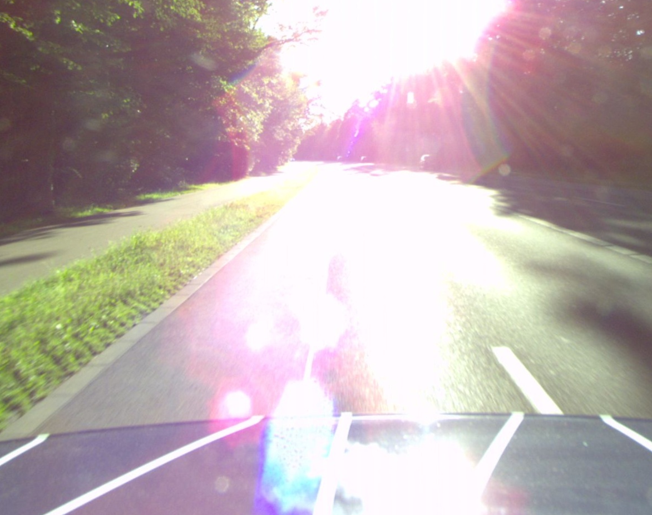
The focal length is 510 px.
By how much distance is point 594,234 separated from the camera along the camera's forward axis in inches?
381

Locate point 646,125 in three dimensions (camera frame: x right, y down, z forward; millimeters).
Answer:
(18228, -7425, 27126)

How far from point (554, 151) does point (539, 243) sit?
104 ft

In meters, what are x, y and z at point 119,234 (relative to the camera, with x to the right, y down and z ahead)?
(-4.56, -0.58, 11.60)

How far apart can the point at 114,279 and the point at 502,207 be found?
11026 mm

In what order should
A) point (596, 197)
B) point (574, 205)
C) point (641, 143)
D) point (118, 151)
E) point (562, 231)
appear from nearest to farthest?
point (562, 231) → point (574, 205) → point (596, 197) → point (118, 151) → point (641, 143)

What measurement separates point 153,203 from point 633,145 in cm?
2795

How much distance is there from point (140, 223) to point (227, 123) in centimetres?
1518

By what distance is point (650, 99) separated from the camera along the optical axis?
2678cm

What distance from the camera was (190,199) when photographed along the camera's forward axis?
20097mm

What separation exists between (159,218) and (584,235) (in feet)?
35.5

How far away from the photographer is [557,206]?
14.3 metres

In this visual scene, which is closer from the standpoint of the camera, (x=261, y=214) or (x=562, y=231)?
(x=562, y=231)

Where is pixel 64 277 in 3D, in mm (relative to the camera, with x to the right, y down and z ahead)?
(-3653, 209, 7478)

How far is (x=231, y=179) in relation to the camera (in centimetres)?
3421

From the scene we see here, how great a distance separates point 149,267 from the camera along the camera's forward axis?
7730 mm

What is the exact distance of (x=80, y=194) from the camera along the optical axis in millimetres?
17102

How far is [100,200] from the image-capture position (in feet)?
55.3

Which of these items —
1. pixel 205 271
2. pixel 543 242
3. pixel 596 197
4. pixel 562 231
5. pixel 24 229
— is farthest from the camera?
pixel 596 197

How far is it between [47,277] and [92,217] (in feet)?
27.9

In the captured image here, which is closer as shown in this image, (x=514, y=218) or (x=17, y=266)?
(x=17, y=266)

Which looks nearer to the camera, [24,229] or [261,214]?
[24,229]

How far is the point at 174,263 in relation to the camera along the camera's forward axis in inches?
317
